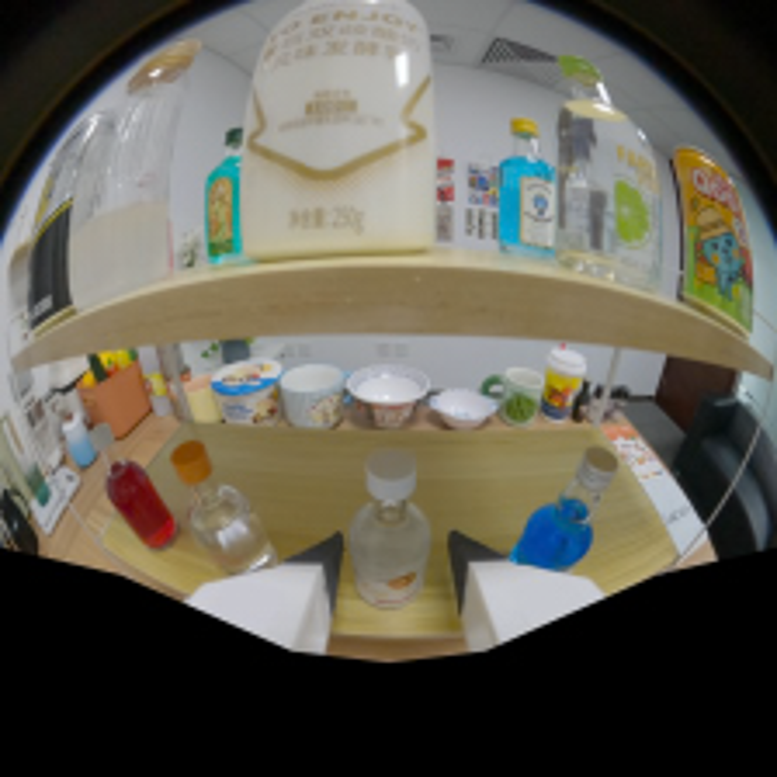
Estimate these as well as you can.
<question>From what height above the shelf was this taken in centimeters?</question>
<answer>It's 17.2 centimetres up.</answer>
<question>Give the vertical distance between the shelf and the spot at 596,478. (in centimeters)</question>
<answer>Its height is 9.4 centimetres.</answer>
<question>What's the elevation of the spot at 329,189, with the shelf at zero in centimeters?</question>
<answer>It's 18.3 centimetres up.</answer>
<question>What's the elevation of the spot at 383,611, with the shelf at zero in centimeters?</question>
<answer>It's 0.0 centimetres up.</answer>
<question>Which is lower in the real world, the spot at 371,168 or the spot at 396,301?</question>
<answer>The spot at 396,301 is lower.</answer>
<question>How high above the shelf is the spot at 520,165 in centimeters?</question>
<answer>It's 22.7 centimetres up.</answer>
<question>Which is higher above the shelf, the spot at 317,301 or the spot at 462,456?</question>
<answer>It's the spot at 317,301.</answer>
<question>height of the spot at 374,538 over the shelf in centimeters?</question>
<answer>Its height is 6.4 centimetres.</answer>
